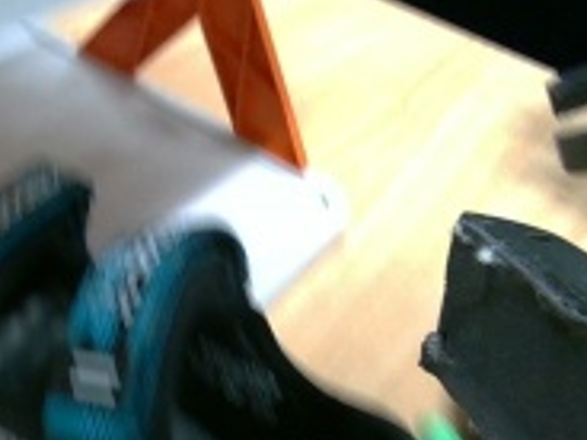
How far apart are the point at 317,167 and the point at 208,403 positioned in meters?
0.218

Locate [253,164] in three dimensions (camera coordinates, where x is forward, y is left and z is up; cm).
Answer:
(33.2, 2.0, 2.6)

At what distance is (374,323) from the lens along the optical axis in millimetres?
292

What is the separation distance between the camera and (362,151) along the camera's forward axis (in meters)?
0.388

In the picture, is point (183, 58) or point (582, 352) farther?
point (183, 58)

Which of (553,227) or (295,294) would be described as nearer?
(295,294)

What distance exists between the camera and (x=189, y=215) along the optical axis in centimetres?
29.4

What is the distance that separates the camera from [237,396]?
0.164m

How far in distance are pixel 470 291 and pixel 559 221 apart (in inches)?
11.81

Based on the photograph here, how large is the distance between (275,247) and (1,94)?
15.9cm

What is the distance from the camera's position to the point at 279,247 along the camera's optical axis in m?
0.293

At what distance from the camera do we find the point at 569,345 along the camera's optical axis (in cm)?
8.9

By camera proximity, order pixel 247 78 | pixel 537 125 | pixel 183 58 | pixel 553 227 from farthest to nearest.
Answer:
pixel 537 125
pixel 183 58
pixel 553 227
pixel 247 78

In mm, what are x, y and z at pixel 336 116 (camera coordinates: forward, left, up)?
(410, -22, 58)

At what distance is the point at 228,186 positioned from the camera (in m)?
0.315

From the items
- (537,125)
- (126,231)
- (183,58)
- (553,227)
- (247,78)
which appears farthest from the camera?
(537,125)

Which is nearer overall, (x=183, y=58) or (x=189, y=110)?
(x=189, y=110)

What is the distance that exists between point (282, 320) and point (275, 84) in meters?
0.108

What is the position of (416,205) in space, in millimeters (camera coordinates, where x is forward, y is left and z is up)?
(363, -58, 6)

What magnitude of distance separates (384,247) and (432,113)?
0.449ft

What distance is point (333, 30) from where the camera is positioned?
49.7 cm

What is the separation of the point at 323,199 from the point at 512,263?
0.746 feet

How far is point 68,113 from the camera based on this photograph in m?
0.330
